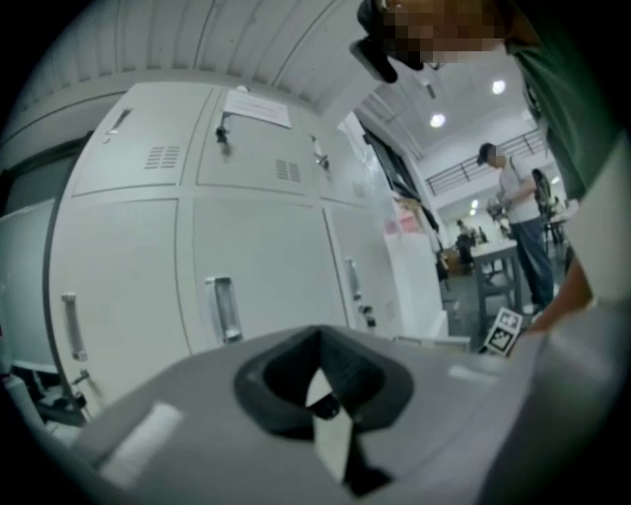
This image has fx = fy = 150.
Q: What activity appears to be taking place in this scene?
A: A gripper appears to be held or positioned in front of a set of closed cabinets, possibly in order to open one.
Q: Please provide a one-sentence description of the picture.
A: A wide-angle view shows pale metal cabinets with handles in front of a gripper, with a person close by on the right and another person in a cap standing in the background of an indoor space.
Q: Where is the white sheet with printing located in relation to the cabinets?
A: The white sheet is on the upper part of the cabinets.
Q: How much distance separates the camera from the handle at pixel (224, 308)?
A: I'd say 20.7 centimeters.
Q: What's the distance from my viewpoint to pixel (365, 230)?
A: Around 47.4 centimeters.
